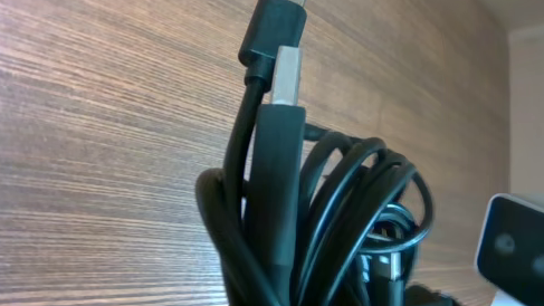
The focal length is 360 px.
whats closer to the camera the surface at (187, 289) or the surface at (431, 112)
the surface at (187, 289)

Who's closer to the camera, the surface at (202, 26) or the surface at (317, 114)?
the surface at (202, 26)

What's the straight distance from the surface at (131, 34) over to the surface at (187, 289)?
19.6 cm

How far away from the viewer does the surface at (127, 287) sit?
25.9 cm

Roughly how far is the surface at (202, 26) from the surface at (127, 287) in the actual scene?
20.9 cm

Estimate the real-world distance between the surface at (98, 179) and the surface at (431, 112).
46.3 cm

distance from camera to the surface at (131, 34)?
26.9 cm

In this picture, how far from the camera is the surface at (98, 179)?
25.2 cm

